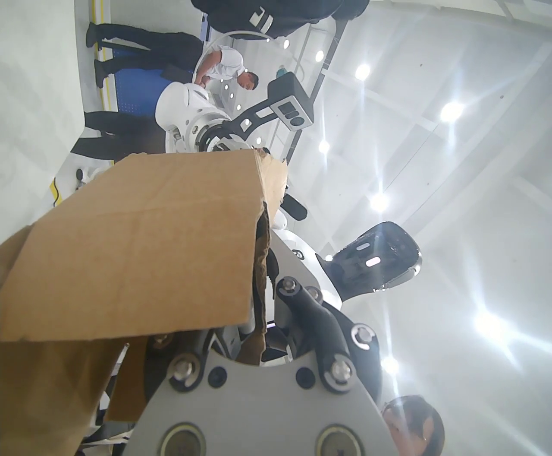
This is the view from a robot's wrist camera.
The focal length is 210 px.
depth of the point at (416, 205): 3.59 m
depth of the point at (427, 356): 3.21 m
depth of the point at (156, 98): 2.62 m
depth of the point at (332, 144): 4.67 m
